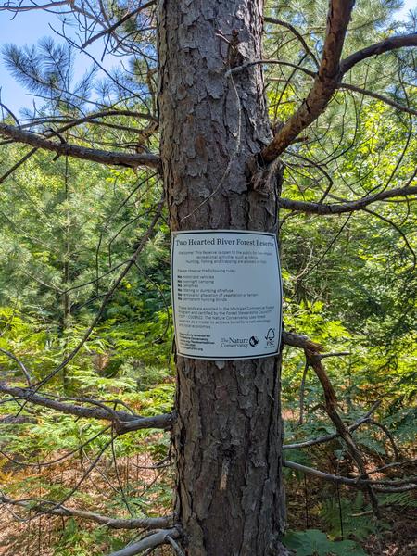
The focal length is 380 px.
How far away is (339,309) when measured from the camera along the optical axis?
427 cm

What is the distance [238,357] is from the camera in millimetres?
880

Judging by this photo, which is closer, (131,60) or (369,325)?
(131,60)

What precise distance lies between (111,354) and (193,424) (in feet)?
12.7

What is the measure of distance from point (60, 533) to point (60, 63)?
286 centimetres

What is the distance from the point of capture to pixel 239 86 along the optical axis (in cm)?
93

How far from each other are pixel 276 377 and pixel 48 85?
2.09 m

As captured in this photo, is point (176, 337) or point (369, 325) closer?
point (176, 337)

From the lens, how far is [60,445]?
2354 mm

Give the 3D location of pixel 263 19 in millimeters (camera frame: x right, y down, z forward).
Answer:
(152, -710, 1058)

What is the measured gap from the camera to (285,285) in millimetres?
4473

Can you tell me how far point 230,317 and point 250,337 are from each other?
0.07 meters

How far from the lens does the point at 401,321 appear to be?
2652mm

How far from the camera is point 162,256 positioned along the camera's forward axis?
469cm

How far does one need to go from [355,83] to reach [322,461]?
266 cm

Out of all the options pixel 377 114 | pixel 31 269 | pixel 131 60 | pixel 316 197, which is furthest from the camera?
pixel 377 114

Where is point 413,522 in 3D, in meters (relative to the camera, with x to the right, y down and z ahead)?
(1.16, 1.38, 2.17)

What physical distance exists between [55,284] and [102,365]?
1.20 meters

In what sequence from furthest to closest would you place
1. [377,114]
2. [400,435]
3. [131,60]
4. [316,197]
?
[377,114]
[316,197]
[131,60]
[400,435]

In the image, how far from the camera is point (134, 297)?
6.34 metres

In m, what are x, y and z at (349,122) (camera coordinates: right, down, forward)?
(1.34, -1.47, 3.64)

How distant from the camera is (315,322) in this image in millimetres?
3203

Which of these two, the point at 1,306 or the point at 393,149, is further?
the point at 393,149
